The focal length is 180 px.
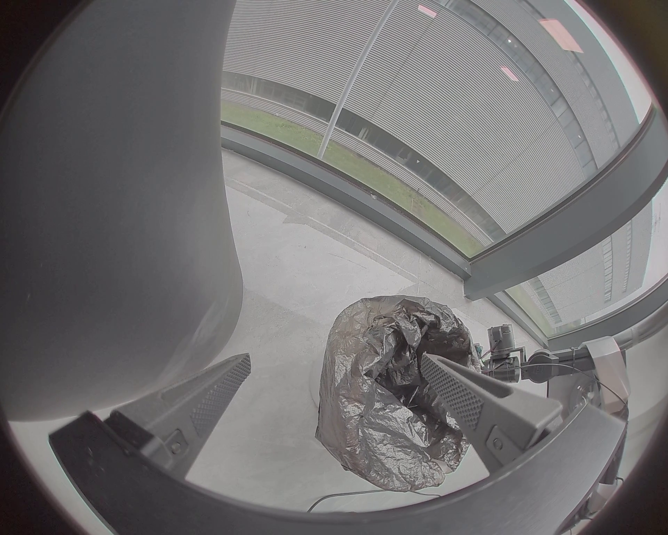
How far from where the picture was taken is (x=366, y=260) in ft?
1.582

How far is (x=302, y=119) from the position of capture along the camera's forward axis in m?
0.428

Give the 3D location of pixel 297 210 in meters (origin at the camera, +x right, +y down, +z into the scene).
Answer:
(-0.098, -0.157, 0.466)

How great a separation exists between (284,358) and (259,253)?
0.770 ft

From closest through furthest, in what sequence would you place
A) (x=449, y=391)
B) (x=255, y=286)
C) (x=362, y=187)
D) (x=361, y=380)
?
(x=449, y=391) → (x=361, y=380) → (x=255, y=286) → (x=362, y=187)

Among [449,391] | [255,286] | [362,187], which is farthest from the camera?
[362,187]

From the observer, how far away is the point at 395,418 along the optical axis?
0.200 m

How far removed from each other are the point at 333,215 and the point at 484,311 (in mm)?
698

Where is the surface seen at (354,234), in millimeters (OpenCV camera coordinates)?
(56, -99, 498)

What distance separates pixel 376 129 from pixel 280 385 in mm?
667

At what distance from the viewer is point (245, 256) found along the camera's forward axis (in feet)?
1.254

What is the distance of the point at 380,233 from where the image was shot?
1.746ft

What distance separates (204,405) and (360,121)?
601mm

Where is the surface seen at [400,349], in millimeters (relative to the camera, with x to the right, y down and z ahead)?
(73, 86, 180)

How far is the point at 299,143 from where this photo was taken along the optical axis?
48.9 centimetres

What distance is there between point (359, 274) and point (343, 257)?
0.200 ft

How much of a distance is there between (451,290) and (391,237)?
28.4 cm

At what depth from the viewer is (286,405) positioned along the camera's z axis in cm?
30.0

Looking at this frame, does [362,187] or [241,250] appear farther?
[362,187]

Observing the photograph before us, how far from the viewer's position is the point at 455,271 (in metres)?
0.576

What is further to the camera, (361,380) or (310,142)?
(310,142)

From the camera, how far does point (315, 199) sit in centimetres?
49.8

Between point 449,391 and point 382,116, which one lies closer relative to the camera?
point 449,391
